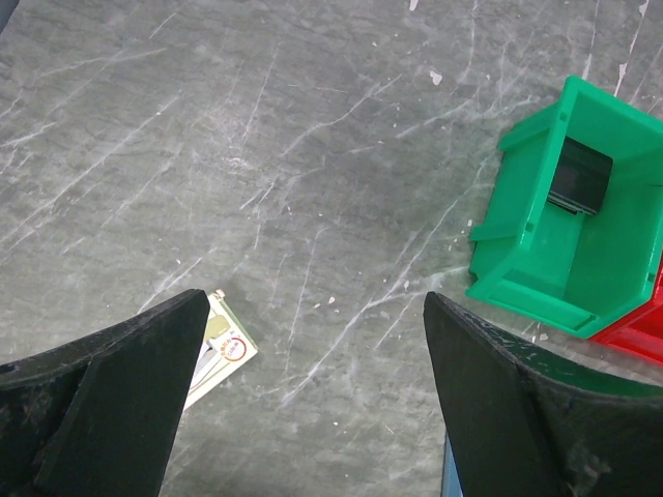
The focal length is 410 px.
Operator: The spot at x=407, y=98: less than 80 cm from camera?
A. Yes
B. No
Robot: A
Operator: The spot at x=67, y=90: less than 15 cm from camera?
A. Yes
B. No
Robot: B
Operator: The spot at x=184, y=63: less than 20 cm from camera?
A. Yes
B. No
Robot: B
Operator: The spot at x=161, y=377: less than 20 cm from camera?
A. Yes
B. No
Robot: A
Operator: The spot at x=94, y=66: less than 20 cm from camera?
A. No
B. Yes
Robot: A
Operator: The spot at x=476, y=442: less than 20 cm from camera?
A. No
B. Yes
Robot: B
